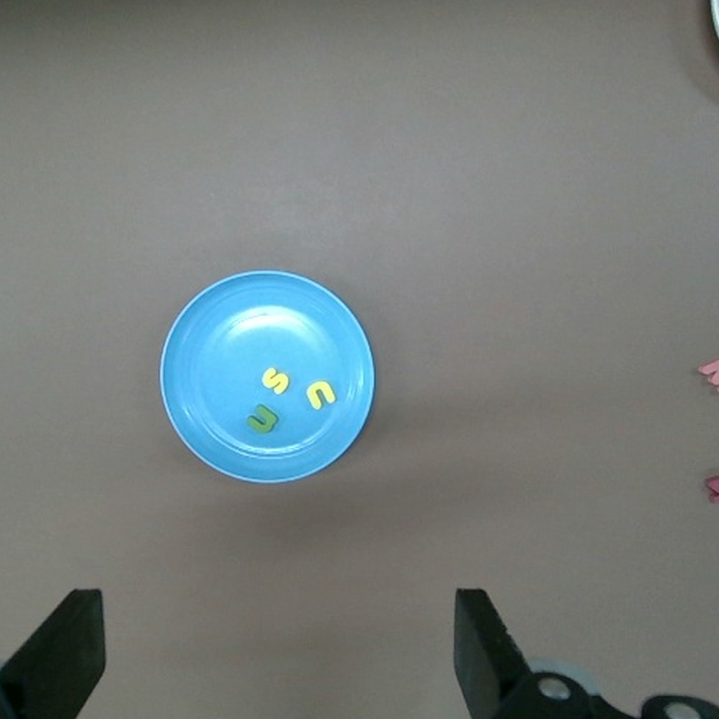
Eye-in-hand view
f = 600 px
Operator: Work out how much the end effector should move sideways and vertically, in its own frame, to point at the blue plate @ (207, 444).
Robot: Left 0.097 m; down 0.038 m
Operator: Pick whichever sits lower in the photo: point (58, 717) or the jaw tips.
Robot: Point (58, 717)
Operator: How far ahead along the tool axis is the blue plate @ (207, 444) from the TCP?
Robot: About 0.403 m
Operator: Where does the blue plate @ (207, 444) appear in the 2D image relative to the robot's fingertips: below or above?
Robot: Above
